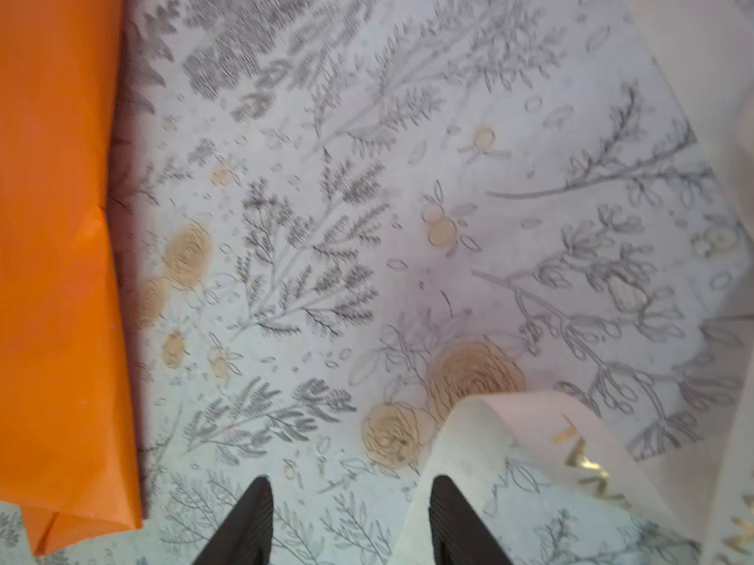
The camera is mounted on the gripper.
(1) The loose ribbon at (467,427) left of the gripper? True or false?
Solution: False.
(2) How far ahead of your fingertips is the loose ribbon at (467,427), counting only the way the gripper faces?
Solution: Approx. 43 mm.
